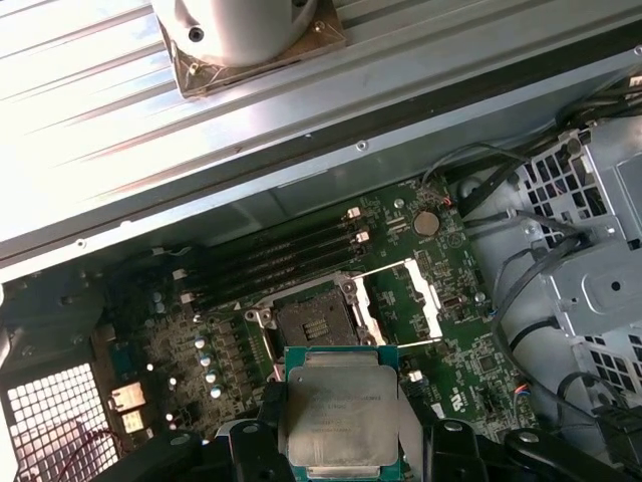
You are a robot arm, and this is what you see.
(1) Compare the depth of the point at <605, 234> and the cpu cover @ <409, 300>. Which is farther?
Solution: The cpu cover @ <409, 300>.
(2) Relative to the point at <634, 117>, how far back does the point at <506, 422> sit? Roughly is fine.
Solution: It's 66 millimetres deeper.
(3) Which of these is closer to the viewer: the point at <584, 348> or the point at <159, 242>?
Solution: The point at <159, 242>, it seems.
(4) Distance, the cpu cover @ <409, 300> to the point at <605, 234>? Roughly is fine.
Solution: About 141 millimetres.
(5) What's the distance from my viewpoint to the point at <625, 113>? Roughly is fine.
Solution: I'd say 242 millimetres.
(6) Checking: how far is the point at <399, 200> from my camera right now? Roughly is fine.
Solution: The depth is 330 millimetres.
